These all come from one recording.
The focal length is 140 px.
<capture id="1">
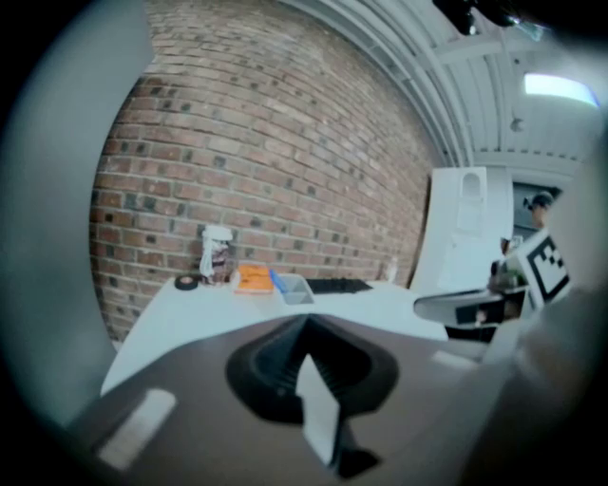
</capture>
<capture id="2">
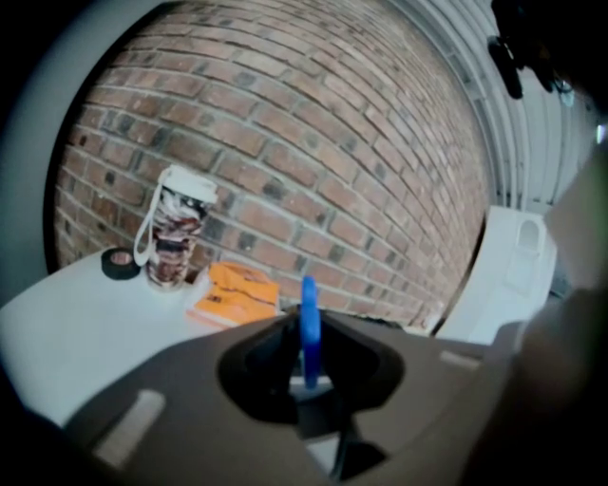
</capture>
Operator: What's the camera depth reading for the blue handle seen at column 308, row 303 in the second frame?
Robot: 9.2 centimetres
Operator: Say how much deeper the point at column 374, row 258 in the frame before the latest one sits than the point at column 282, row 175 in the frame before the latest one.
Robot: 37.7 centimetres
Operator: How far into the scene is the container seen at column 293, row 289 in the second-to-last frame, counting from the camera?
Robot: 43.7 centimetres
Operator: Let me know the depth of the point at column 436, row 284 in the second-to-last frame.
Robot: 103.2 centimetres
